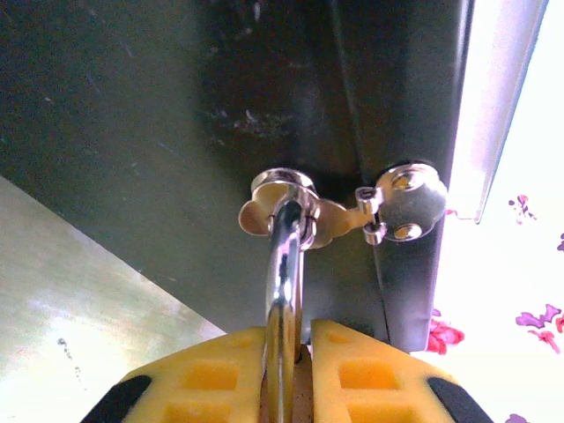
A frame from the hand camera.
**Question:** Say the depth of the point at 448,352. Round it. Reply in plain English.
**Answer:** By my estimate, the point at 448,352 is 24 inches from the camera.

**Question:** How far is the point at 478,202 from where the picture was taken? Round it. Reply in plain English.
**Answer:** Relative to the camera, the point at 478,202 sits at a depth of 13 inches.

**Question:** Please compare the point at 454,207 and the point at 485,173 and say which is nearer to the camera. Reply in plain English.
**Answer:** Weighing the point at 454,207 against the point at 485,173 for camera distance, the nearer is the point at 485,173.

**Question:** How far does the camera sit from the point at 506,384? Round it. Reply in plain English.
**Answer:** The distance between the lens and the point at 506,384 is 22 inches.

**Question:** I want to know how far the point at 555,95 is from the camera. Round it. Reply in plain English.
**Answer:** The point at 555,95 appears at a camera distance of 23 inches.

